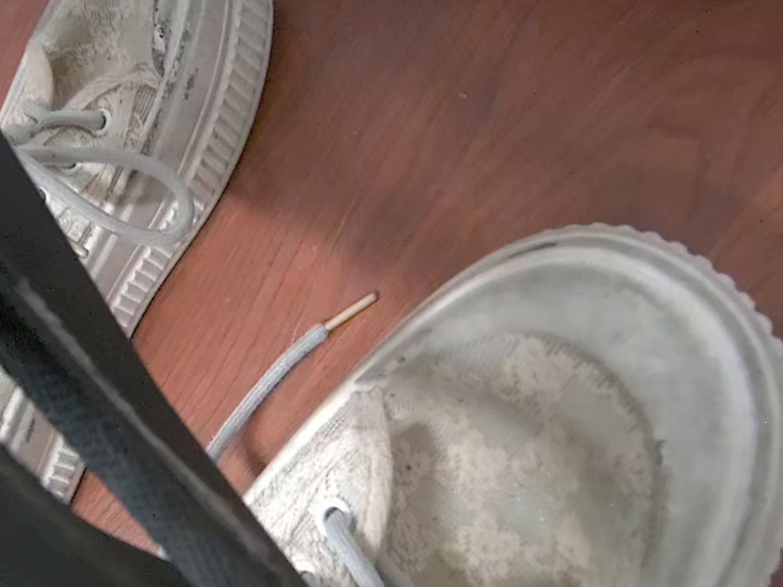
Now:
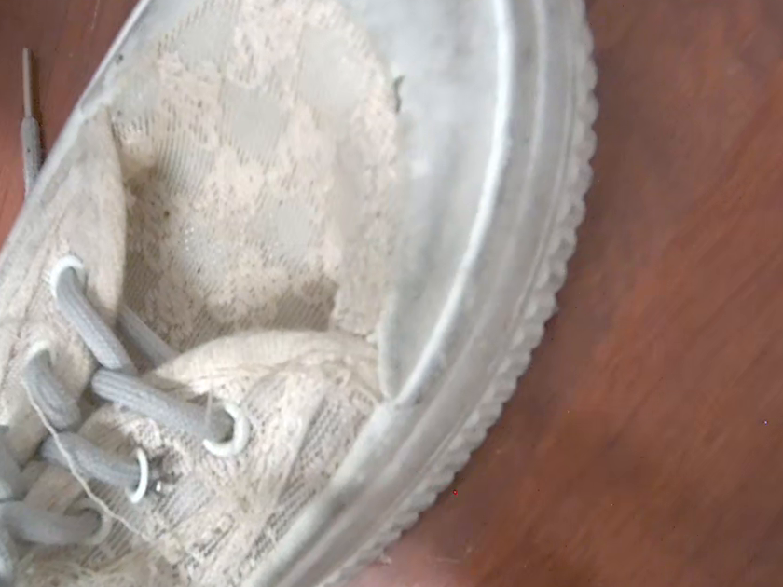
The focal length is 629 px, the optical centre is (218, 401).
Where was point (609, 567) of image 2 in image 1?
out of view
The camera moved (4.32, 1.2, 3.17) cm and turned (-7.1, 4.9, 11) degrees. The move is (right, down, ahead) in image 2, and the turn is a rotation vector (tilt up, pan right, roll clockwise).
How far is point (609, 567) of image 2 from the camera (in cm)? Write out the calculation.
In image 1: out of view, so can't triangulate
Estimated depth: about 11.9 cm
